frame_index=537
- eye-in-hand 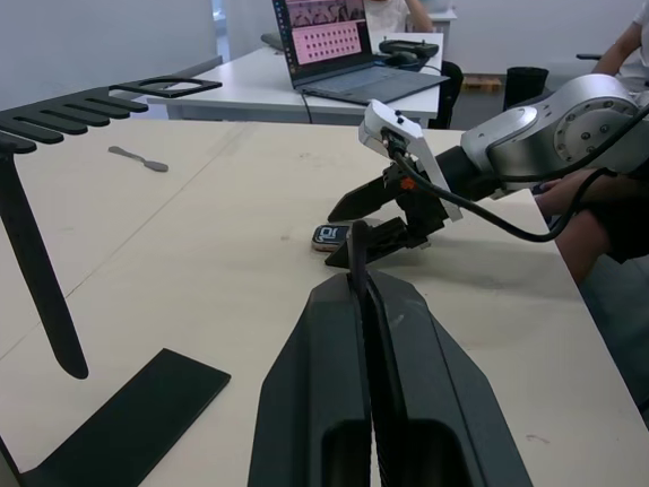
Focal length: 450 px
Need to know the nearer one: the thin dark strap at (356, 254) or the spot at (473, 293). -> The thin dark strap at (356, 254).
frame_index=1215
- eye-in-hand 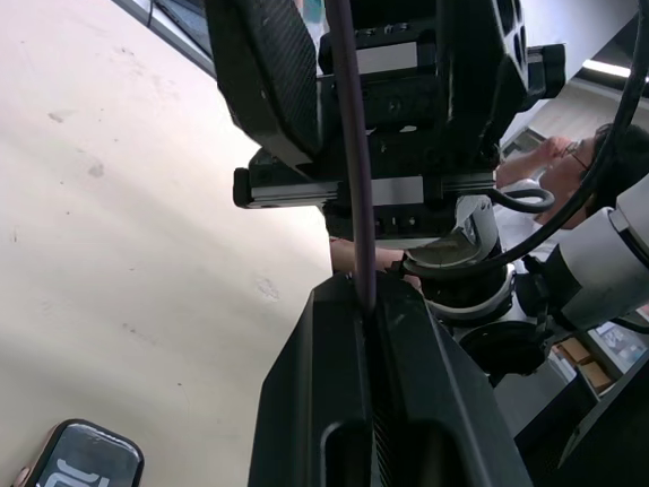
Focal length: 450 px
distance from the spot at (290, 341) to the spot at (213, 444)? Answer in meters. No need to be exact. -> 0.16m.
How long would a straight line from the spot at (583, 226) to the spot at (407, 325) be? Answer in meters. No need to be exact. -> 0.29m.
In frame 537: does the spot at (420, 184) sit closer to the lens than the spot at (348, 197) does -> Yes.
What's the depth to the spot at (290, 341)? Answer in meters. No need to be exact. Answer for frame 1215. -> 0.07m.
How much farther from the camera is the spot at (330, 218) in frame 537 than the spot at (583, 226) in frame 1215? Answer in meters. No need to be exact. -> 0.12m.
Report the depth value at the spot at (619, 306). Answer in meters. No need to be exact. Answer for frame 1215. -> 0.29m.
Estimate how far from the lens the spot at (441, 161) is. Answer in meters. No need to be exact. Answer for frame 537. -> 0.37m.
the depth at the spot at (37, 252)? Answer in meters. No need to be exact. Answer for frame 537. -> 0.16m.
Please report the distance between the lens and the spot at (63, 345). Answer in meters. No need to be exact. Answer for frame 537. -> 0.18m.
